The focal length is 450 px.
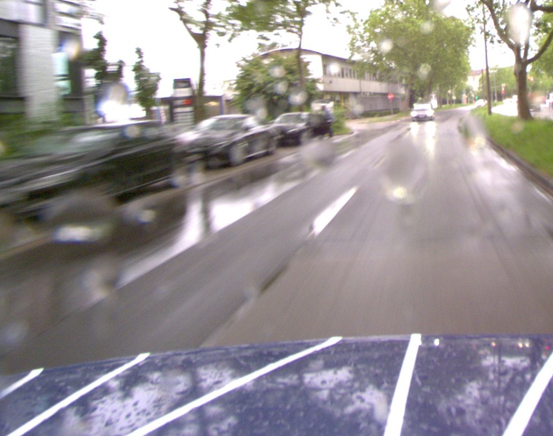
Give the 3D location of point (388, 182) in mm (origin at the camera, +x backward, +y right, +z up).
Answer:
(-9686, 2416, 670)

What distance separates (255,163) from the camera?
1548 centimetres

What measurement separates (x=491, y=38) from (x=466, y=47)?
2616 cm

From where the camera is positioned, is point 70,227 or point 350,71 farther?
point 350,71

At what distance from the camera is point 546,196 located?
7.50m

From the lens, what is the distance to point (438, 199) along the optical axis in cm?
892

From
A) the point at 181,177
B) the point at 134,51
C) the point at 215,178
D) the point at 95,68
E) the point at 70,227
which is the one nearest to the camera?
the point at 70,227

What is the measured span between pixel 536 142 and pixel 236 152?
414 inches

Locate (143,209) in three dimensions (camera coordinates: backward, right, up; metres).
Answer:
(-9.35, -2.17, 0.24)

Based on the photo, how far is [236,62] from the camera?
157ft

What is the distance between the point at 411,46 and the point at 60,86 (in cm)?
3502

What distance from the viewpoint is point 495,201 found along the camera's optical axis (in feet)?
26.6

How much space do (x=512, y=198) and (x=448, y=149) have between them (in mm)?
11234

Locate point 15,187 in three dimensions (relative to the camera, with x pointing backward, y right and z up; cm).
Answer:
(-783, -343, 55)

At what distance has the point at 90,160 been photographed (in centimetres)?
867

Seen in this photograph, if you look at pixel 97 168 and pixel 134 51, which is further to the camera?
pixel 134 51

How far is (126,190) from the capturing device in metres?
9.18

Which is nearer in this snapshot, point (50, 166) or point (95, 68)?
point (50, 166)

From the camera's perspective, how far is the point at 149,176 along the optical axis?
972 cm

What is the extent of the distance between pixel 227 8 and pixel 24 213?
1623cm

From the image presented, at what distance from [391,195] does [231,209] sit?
281 centimetres

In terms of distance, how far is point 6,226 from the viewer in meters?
7.90

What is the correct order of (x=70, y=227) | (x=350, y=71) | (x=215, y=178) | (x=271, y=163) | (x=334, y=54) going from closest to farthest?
(x=70, y=227) < (x=215, y=178) < (x=271, y=163) < (x=334, y=54) < (x=350, y=71)
